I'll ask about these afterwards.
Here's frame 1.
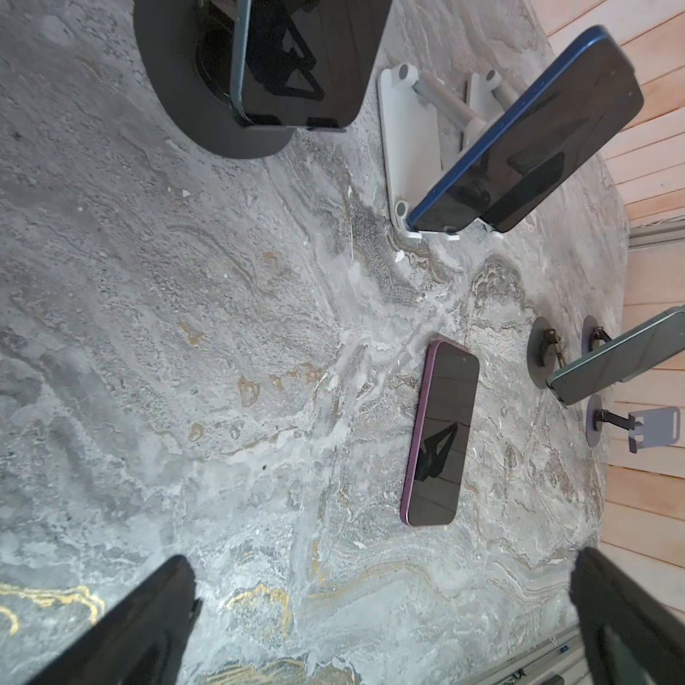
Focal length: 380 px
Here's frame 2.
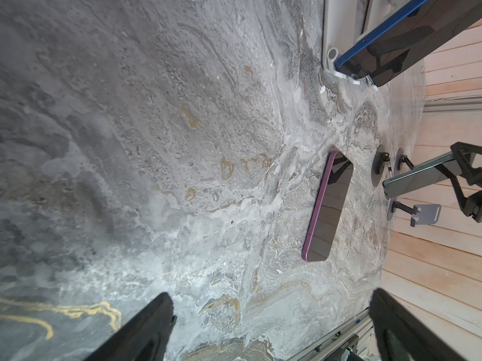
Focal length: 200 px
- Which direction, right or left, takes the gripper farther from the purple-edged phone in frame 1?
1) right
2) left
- 2
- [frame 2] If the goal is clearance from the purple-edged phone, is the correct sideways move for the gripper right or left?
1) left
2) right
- 1
